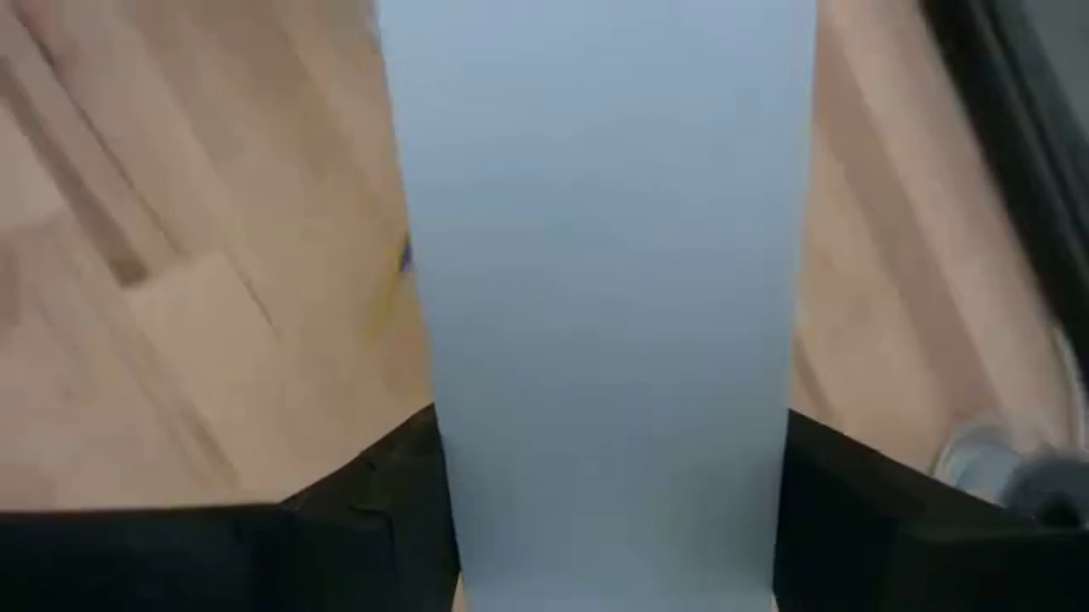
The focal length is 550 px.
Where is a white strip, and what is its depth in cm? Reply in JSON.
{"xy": [603, 116], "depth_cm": 6.3}
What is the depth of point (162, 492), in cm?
18.1
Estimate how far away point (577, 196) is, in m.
0.065
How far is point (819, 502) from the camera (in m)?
0.072
